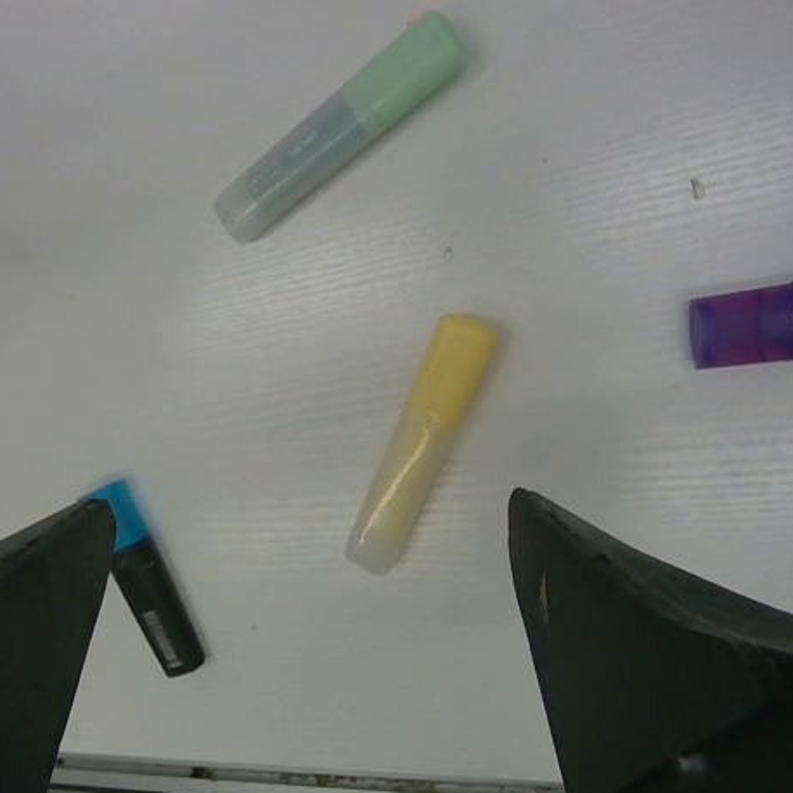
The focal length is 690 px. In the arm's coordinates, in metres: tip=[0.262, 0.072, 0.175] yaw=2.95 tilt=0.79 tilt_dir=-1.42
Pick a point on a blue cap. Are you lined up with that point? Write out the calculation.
Blue cap: pixel (130, 528)
Where the gripper would land if lowered vertically: (432, 422)
Offset right in the image ≈ -0.154 m
Offset up in the image ≈ -0.059 m
Image right, in the arm's axes = (cos(yaw), sin(yaw)) = (cos(2.95), sin(2.95)) = (-0.982, 0.190)
Image up, in the arm's axes = (-sin(yaw), cos(yaw)) = (-0.190, -0.982)
Move = offset right · image right + offset up · image up = -0.154 · (-0.982, 0.190) + (-0.059) · (-0.190, -0.982) = (0.162, 0.029) m
New position = tip + move = (0.262, 0.072) + (0.162, 0.029) = (0.424, 0.101) m
Distance to move = √(0.162² + 0.029²) = 0.165 m
Lined up (within 0.02 m)? 0.165 ≥ 0.02, so no
